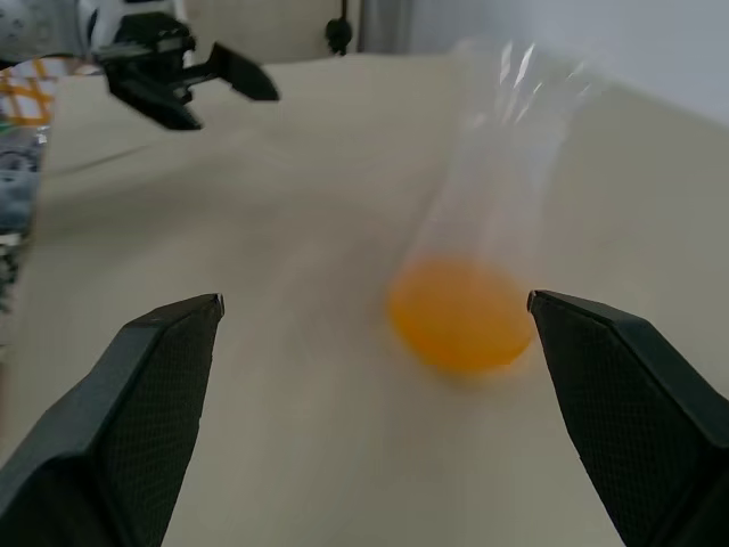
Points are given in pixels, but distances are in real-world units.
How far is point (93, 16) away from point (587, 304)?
35.1 centimetres

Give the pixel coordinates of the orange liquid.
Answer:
(460,313)

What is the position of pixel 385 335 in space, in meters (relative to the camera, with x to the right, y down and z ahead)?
(0.015, 0.034, 0.249)

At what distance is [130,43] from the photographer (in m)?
0.287

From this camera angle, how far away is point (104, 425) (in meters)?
0.056

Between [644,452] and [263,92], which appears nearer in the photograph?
[644,452]

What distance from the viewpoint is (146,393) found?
0.211ft

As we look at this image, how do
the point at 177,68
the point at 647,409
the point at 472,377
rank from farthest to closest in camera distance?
the point at 177,68 → the point at 472,377 → the point at 647,409

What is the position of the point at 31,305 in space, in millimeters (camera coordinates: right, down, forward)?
(-206, 21, 279)

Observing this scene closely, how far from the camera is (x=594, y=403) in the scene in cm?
7.6

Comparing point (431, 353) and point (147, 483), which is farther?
point (431, 353)

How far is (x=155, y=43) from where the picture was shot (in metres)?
0.289

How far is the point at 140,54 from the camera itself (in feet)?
0.940

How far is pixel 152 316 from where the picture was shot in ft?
0.260

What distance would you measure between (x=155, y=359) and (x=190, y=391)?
16mm

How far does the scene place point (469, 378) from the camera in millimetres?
221

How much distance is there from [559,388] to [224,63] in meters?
0.313
